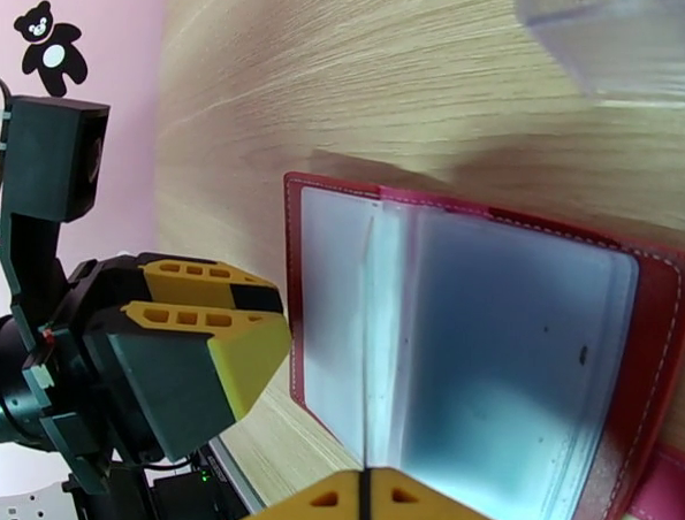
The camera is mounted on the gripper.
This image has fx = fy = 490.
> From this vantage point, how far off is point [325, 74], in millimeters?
189 mm
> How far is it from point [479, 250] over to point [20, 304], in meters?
0.159 m
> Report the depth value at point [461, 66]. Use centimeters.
12.5 cm
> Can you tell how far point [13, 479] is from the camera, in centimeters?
57.4 cm
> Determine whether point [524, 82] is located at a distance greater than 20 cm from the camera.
no
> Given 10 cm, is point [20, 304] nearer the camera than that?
no
